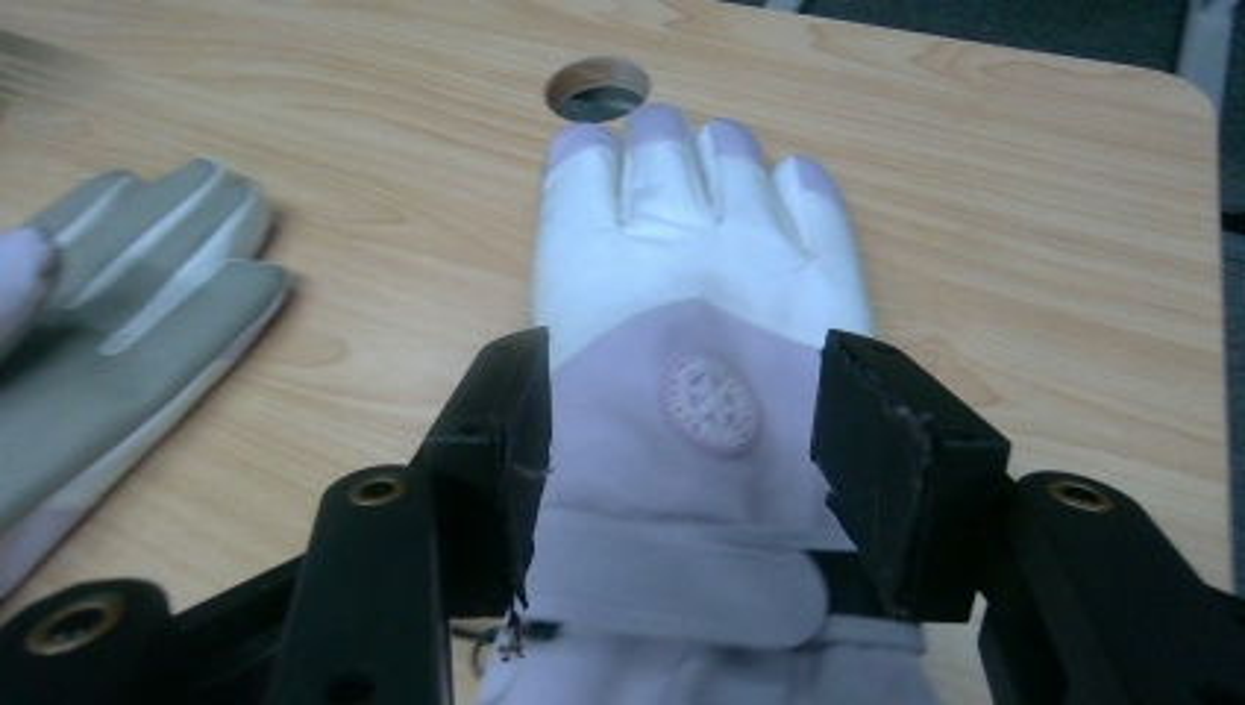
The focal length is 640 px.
Jaw opening for the round badge seen at (706, 400) (centimeters)?

2.7 centimeters

Find the distance between the round badge seen at (706, 400) and the camera. [centimeters]

16.7 centimeters

